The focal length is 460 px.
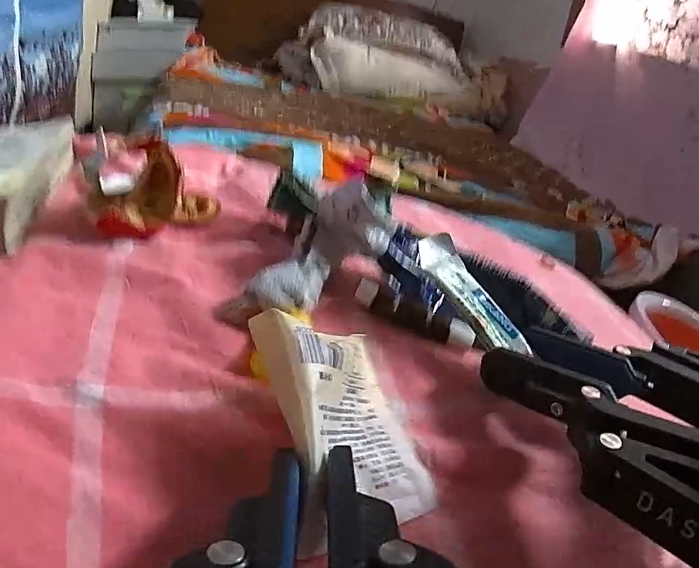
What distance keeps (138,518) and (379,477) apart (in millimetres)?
72

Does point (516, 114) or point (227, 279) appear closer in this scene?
point (227, 279)

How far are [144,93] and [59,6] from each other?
2.538 feet

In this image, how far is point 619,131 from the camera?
54.10 inches

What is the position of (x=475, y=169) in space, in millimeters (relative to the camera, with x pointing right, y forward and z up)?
(329, 1148, 303)

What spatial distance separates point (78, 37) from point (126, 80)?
0.492m

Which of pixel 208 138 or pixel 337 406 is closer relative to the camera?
pixel 337 406

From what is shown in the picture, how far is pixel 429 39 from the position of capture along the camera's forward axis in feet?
6.328

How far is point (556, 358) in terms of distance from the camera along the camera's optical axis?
0.569ft

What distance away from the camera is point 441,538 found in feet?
0.402

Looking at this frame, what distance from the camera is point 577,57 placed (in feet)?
5.024

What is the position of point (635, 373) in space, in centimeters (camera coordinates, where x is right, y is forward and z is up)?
(11.6, 15.7, -3.1)

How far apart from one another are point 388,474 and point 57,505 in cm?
10.0

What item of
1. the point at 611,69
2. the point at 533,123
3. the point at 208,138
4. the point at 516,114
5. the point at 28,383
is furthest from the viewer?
the point at 516,114

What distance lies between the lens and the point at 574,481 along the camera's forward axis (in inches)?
5.86

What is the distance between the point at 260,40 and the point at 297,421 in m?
2.358

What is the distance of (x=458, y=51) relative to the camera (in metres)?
2.394

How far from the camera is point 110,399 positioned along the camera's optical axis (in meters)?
0.132

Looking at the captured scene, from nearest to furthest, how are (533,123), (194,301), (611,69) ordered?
1. (194,301)
2. (611,69)
3. (533,123)

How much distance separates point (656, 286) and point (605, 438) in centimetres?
93.8

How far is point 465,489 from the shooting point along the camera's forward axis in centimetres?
13.9

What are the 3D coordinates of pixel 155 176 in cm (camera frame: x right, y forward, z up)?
(-9.3, 20.8, 5.5)

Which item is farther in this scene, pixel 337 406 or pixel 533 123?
pixel 533 123
